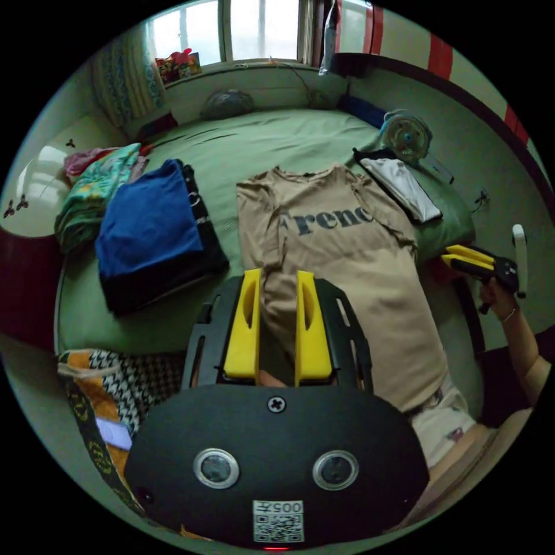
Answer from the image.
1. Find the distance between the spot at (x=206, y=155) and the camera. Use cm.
Somewhere near 51.4 centimeters.
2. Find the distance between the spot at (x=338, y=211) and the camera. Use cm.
Somewhere near 39.6 centimeters.
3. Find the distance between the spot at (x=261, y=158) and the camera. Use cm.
Somewhere near 48.3 centimeters.
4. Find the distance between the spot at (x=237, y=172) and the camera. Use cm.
Somewhere near 44.3 centimeters.
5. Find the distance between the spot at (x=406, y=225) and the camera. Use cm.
Somewhere near 37.6 centimeters.
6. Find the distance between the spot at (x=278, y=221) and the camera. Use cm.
Somewhere near 37.7 centimeters.
